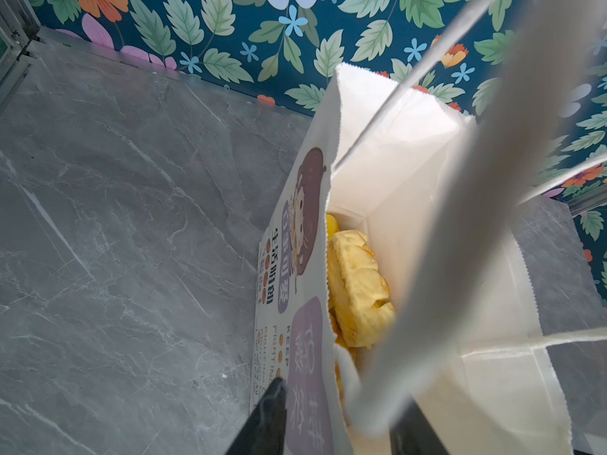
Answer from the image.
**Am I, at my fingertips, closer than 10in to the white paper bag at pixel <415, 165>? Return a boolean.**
true

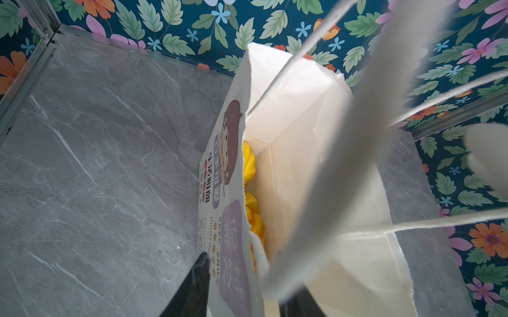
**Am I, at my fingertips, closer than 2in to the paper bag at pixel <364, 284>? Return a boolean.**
false

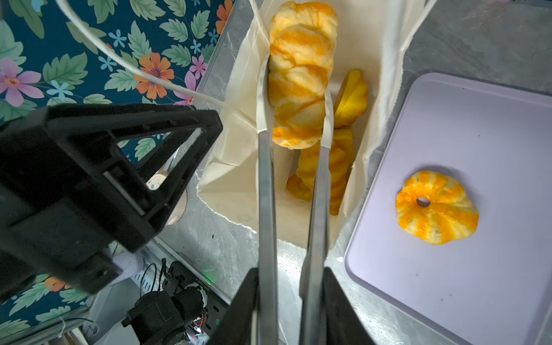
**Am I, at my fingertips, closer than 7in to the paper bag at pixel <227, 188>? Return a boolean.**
true

